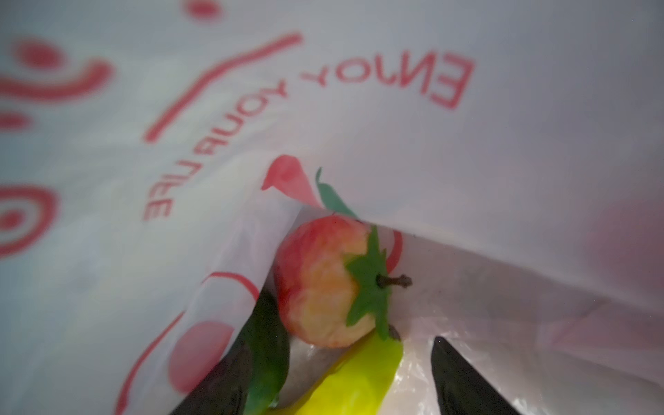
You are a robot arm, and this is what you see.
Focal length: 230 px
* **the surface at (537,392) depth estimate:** 10.5 centimeters.
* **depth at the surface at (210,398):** 6.7 centimeters.
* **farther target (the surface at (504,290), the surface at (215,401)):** The surface at (504,290).
